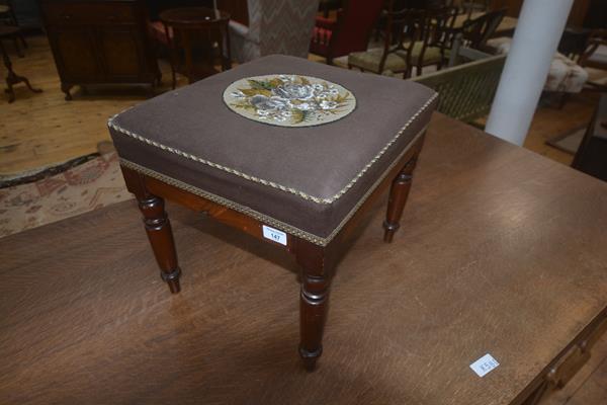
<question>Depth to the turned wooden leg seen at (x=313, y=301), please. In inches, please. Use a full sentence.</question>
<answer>Along the camera's viewing axis, the turned wooden leg seen at (x=313, y=301) is 33.3 in out.</answer>
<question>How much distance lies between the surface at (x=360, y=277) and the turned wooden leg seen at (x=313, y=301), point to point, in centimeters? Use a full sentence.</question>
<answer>In the real scene, the surface at (x=360, y=277) and the turned wooden leg seen at (x=313, y=301) are separated by 34.6 cm, point to point.</answer>
